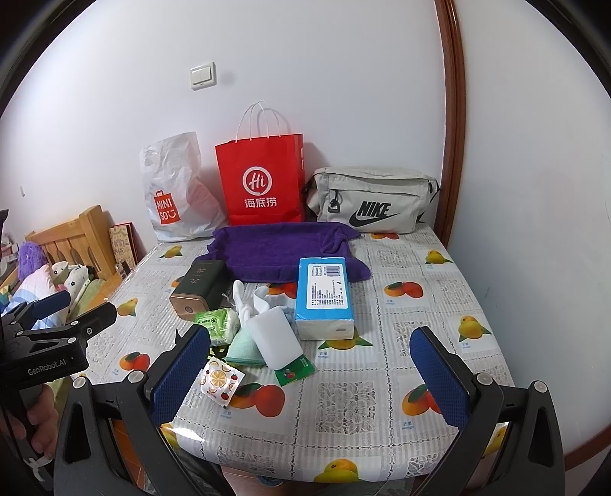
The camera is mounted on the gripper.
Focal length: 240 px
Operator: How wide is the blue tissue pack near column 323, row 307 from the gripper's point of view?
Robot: about 0.086 m
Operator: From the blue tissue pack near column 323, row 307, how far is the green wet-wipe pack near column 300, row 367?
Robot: about 0.099 m
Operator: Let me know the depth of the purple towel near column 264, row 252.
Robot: about 0.591 m
